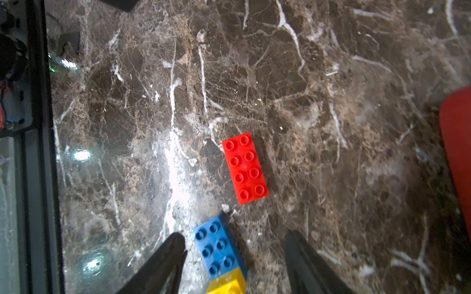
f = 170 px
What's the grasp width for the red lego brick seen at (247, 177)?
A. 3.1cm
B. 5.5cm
A
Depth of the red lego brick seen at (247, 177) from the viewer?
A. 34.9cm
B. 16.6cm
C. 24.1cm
B
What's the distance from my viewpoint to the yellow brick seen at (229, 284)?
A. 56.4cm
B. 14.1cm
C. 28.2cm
B
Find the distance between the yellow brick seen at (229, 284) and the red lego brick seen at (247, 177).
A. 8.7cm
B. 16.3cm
A
